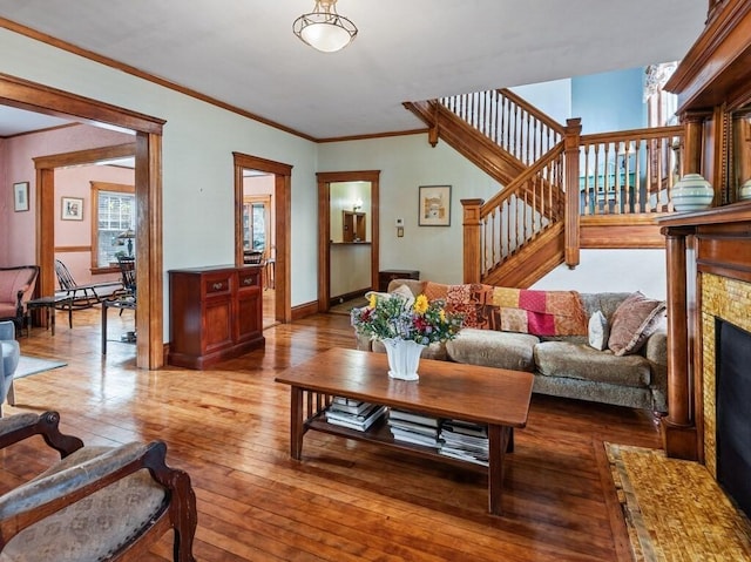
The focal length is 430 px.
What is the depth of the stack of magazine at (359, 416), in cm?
240.0
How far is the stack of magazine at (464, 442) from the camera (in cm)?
212.3
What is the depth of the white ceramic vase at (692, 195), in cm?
216.4
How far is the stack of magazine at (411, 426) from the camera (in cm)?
224.2
